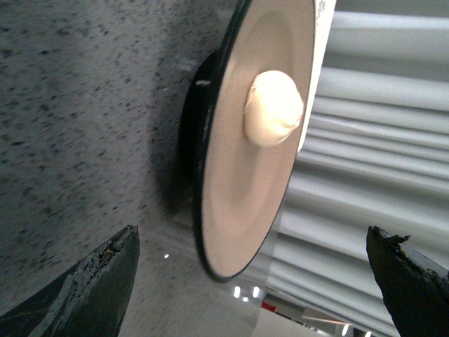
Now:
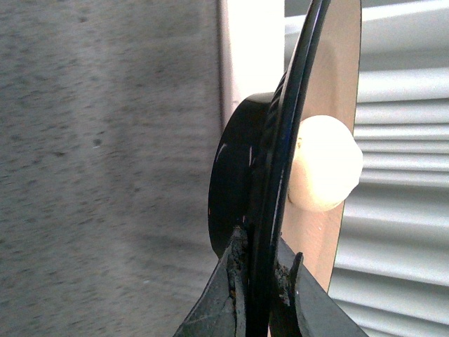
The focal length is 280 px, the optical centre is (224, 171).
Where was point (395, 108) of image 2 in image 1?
[420, 114]
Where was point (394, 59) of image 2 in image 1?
[430, 68]
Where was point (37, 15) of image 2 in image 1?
out of view
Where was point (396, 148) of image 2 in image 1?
[412, 151]
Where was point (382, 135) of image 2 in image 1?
[402, 136]
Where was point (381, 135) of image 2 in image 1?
[401, 136]
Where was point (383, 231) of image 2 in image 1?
[382, 224]
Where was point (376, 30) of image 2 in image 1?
[420, 38]
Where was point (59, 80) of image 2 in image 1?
[200, 27]
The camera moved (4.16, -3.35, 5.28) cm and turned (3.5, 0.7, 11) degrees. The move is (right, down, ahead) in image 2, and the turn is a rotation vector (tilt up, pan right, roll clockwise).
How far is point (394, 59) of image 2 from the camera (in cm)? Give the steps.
Match in image 1: (430, 68)
Lens distortion: small
Without the rotation = (430, 68) rotated by (-3.5, -0.7, -11) degrees = (399, 52)
Parallax in y = 52 - 59 = -7 px, too small to triangulate
Depth by eye ≈ 49.5 cm
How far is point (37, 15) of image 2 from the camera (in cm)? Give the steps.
Match in image 1: out of view, so can't triangulate
Depth by eye ≈ 11.5 cm
